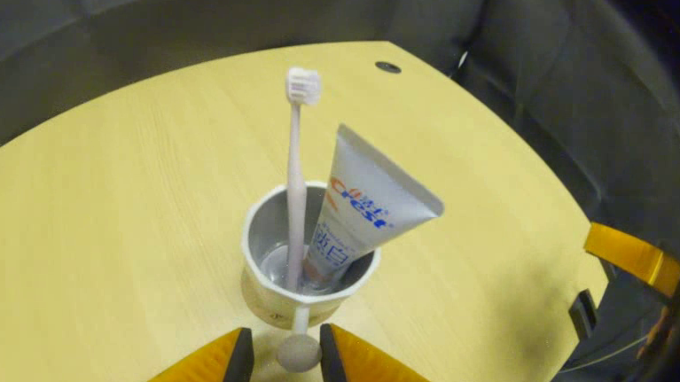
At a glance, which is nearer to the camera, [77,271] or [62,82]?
[77,271]

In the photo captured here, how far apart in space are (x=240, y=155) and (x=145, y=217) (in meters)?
0.147

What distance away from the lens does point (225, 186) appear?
30.6 centimetres

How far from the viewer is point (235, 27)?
1.591ft

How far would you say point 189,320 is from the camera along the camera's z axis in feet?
0.668

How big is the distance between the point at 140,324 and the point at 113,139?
31.6 cm

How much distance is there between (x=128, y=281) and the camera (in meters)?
0.208

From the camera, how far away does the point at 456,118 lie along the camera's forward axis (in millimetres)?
518

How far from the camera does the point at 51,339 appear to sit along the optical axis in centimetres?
13.5

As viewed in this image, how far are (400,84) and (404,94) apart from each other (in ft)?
0.150

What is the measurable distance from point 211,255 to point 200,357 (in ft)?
0.567

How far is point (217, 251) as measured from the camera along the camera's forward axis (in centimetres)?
25.5

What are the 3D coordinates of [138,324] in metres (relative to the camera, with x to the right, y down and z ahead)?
(-0.181, 0.141, 0.185)

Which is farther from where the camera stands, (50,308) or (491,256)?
(491,256)

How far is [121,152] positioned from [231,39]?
0.380 m

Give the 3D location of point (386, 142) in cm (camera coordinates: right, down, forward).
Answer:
(7.0, -8.2, 41.4)

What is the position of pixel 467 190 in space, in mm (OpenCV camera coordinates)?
(192, -5, 393)

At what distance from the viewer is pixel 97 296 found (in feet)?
0.616

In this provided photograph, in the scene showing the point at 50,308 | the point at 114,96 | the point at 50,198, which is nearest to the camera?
the point at 50,308

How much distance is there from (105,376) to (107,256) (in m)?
0.149

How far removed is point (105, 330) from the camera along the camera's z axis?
17.0 cm

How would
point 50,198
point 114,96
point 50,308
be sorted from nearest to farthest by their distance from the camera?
point 50,308
point 50,198
point 114,96

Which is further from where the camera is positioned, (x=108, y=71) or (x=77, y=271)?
(x=108, y=71)
